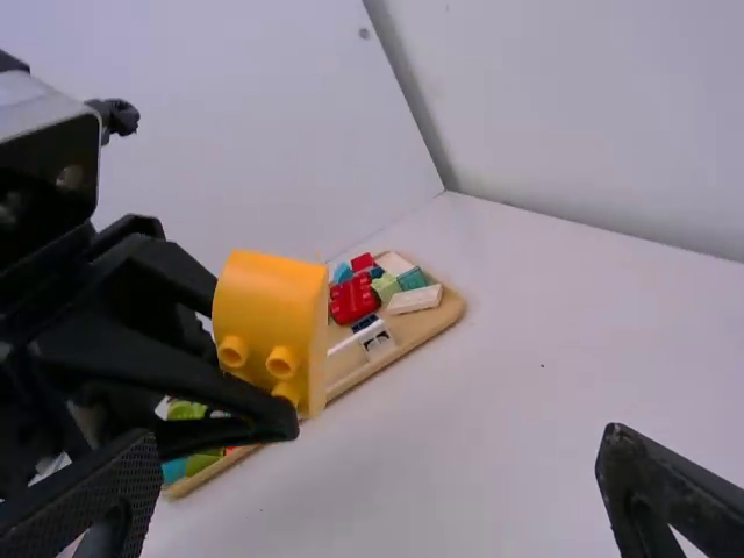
1. need to line the fingers up with the yellow block seen at (270, 312), which way, left or right?
left
2. How far ahead of the fingertips, along the gripper's axis, is the yellow block seen at (270, 312), in inches?
1.9
